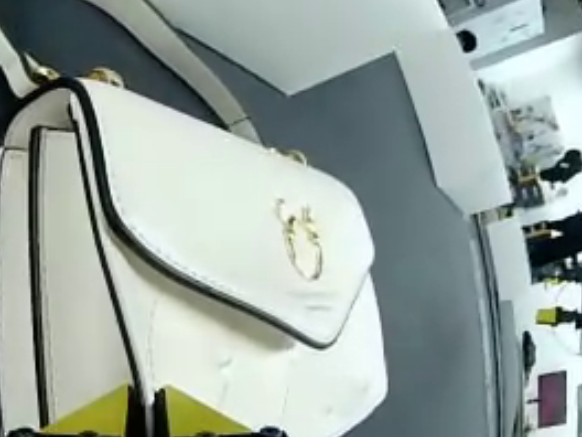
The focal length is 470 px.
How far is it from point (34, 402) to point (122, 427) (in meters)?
0.045

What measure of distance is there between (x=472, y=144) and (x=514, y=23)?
4705 mm

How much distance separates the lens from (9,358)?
110mm

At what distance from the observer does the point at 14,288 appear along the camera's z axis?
113 mm

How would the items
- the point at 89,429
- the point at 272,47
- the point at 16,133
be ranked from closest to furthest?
the point at 89,429, the point at 16,133, the point at 272,47

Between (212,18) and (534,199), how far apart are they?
5.721m

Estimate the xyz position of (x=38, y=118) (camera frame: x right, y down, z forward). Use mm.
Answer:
(-74, -31, 123)

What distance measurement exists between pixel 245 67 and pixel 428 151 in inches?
26.33

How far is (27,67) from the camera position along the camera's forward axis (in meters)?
0.152

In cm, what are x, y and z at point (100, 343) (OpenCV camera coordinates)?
(-5.0, 3.4, 11.4)

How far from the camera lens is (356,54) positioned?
0.319m

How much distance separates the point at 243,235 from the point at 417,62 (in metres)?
0.910

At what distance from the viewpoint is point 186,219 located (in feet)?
0.405

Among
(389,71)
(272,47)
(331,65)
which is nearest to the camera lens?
(272,47)

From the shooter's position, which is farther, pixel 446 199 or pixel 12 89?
pixel 446 199

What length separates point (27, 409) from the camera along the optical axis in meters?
0.109

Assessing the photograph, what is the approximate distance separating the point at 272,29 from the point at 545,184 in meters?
5.708

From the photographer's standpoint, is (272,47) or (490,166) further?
(490,166)

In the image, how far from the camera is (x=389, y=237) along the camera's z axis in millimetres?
519

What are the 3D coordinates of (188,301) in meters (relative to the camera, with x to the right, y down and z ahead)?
(-0.028, 0.023, 0.128)

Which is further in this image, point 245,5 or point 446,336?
point 446,336

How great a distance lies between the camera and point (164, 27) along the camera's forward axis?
23.0 centimetres

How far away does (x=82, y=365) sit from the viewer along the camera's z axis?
0.112 m
